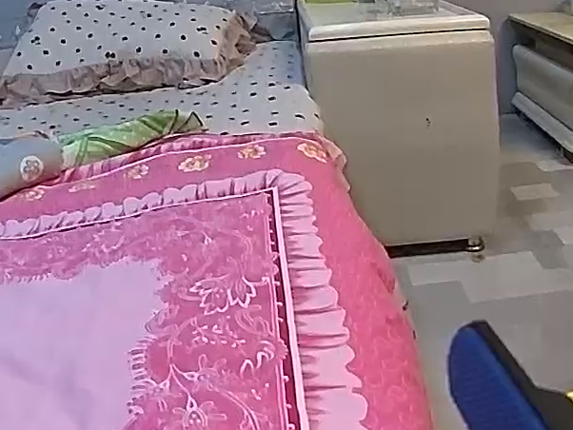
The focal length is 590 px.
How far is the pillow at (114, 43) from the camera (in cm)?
196.2
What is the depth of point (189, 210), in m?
0.708
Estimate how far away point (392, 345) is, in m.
0.443
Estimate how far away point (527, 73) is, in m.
2.166
